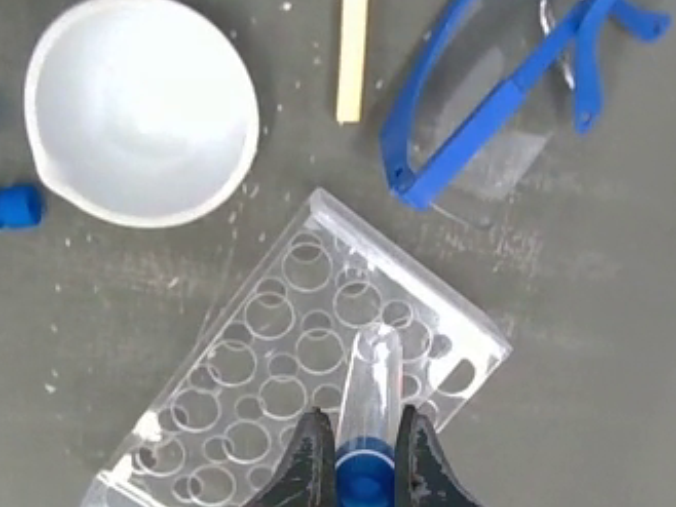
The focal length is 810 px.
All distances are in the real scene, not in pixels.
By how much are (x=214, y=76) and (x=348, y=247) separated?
0.231 feet

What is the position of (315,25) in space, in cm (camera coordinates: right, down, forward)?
(-0.6, -7.0, 25.6)

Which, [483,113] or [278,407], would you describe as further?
[278,407]

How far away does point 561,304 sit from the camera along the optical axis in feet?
0.92

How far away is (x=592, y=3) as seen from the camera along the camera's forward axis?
0.22 m

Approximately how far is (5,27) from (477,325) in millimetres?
176

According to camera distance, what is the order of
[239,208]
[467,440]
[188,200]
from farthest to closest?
1. [467,440]
2. [239,208]
3. [188,200]

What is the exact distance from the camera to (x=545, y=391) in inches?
11.34

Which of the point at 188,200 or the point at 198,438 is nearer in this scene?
the point at 188,200

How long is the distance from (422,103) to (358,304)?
0.230 ft

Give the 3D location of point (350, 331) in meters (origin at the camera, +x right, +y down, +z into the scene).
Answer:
(0.005, 0.027, 0.279)

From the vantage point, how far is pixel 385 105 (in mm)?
263

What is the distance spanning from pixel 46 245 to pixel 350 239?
0.323 feet

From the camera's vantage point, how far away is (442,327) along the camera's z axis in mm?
277

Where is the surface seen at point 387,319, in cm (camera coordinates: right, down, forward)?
(1.7, 2.3, 27.7)

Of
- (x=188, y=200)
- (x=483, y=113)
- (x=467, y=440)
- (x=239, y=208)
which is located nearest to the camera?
(x=483, y=113)

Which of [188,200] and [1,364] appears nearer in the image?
[188,200]

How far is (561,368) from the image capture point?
286mm

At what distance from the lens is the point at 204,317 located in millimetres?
276

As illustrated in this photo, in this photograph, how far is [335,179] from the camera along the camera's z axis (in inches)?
10.52

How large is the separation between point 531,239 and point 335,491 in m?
0.18

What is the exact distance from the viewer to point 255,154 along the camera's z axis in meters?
0.26

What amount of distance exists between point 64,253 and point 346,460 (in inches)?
7.12
